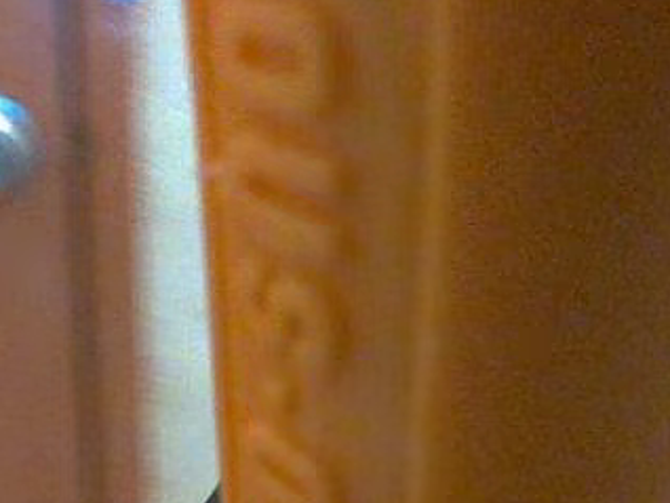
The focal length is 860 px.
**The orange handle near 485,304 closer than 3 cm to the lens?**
no

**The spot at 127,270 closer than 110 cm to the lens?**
yes

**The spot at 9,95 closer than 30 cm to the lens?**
no

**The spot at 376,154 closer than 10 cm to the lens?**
yes

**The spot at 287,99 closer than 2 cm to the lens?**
no

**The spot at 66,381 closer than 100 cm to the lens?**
yes

